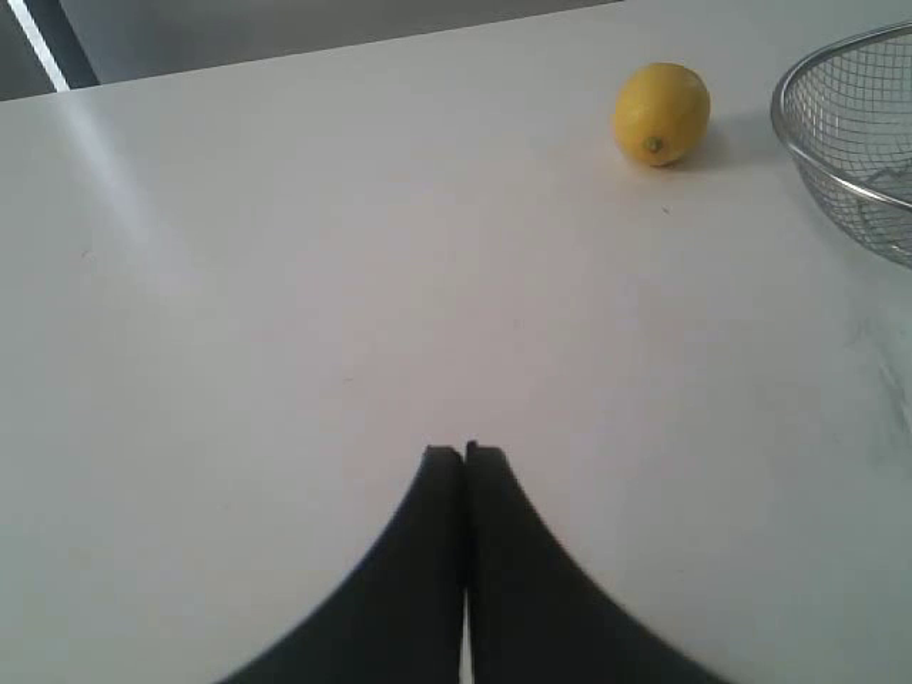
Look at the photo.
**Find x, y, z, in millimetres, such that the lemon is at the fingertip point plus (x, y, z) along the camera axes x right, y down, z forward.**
(117, -143, 282)

